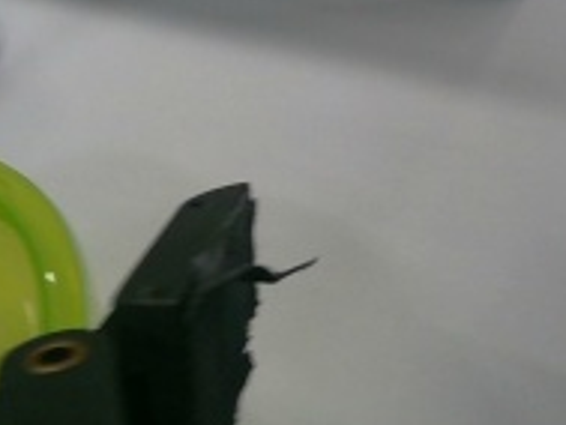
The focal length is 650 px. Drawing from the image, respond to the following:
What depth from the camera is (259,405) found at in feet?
0.515

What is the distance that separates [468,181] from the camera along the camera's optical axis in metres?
0.167

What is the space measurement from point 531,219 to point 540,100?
1.49 inches

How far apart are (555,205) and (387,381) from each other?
60mm

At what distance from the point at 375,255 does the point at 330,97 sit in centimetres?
5.7

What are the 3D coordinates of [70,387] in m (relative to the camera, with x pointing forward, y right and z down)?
(0.066, -0.020, 0.017)

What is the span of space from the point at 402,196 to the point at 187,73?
0.308 feet

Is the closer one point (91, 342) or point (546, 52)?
point (91, 342)

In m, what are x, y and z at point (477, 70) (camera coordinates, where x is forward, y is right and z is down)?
(0.184, 0.057, -0.042)

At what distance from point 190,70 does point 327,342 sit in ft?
0.371

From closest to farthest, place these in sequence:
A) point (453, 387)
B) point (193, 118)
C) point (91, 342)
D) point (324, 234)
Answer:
point (91, 342)
point (453, 387)
point (324, 234)
point (193, 118)

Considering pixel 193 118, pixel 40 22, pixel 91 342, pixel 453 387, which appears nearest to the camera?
pixel 91 342

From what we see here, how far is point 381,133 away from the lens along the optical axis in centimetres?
18.4

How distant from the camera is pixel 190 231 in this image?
0.287 feet

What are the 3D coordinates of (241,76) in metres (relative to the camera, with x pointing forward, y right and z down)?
(0.216, -0.013, -0.045)

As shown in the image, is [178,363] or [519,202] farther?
[519,202]

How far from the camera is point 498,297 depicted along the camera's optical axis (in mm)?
149

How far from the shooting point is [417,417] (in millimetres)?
142

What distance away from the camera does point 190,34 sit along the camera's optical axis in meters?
0.236

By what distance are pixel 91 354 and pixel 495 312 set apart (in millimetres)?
103

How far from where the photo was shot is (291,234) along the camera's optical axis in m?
0.178

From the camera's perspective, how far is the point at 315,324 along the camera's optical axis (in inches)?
6.38

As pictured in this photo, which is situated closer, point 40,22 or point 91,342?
point 91,342
